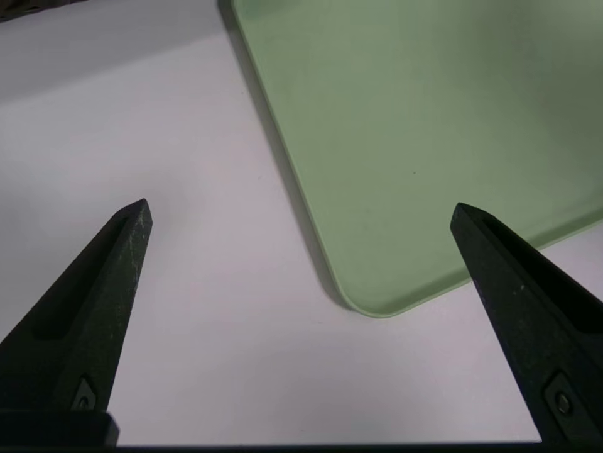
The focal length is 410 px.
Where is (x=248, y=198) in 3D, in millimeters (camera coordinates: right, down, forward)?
(-37, -19, 276)

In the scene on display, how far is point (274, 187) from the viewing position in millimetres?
281

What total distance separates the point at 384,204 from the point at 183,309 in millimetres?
158

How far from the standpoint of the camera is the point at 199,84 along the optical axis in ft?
0.895

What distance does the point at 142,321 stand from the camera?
0.256 metres

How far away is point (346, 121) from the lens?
293 millimetres

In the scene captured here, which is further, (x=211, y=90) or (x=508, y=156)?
(x=508, y=156)

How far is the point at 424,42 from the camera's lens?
0.311 meters

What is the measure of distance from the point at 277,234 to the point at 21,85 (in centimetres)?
19.3

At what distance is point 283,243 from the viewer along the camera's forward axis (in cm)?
28.0

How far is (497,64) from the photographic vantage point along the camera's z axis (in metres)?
0.324

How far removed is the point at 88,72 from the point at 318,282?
209mm

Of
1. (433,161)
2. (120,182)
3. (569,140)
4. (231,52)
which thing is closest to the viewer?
(120,182)

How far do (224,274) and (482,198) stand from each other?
20.0cm

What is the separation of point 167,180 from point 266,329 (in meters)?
0.121

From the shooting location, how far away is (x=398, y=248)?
297mm

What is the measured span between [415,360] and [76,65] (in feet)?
1.015

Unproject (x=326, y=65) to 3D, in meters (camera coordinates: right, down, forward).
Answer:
(0.018, -0.115, 0.292)

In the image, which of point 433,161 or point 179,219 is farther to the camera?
point 433,161

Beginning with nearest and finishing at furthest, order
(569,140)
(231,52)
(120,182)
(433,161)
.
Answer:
(120,182) < (231,52) < (433,161) < (569,140)

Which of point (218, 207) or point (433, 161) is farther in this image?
point (433, 161)

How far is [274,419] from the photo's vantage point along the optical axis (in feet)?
0.892

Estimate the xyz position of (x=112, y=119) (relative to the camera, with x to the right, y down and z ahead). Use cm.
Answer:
(-12.5, -7.1, 25.8)
